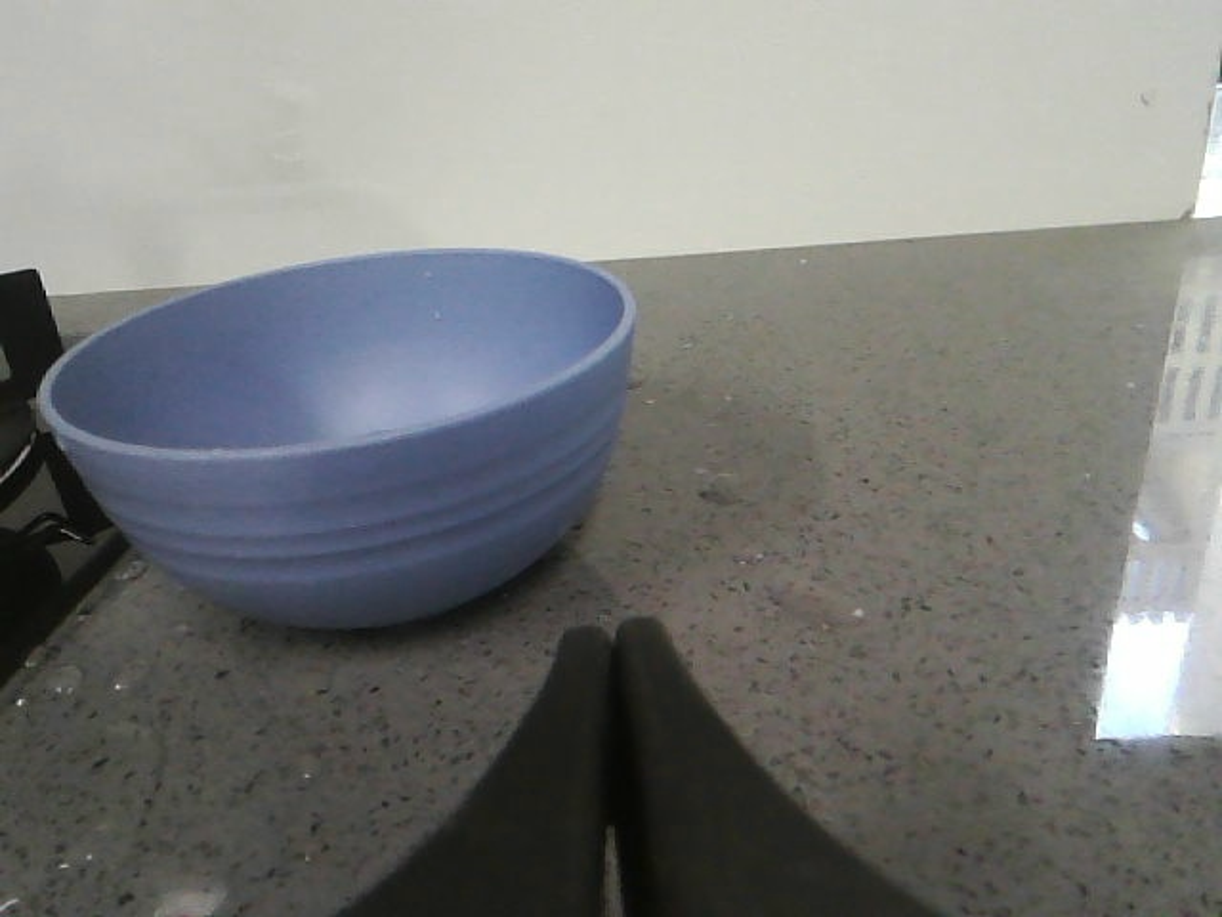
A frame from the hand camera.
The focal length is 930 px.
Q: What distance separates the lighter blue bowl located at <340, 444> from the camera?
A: About 0.183 metres
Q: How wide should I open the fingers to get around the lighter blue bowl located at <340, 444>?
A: About 0.120 metres
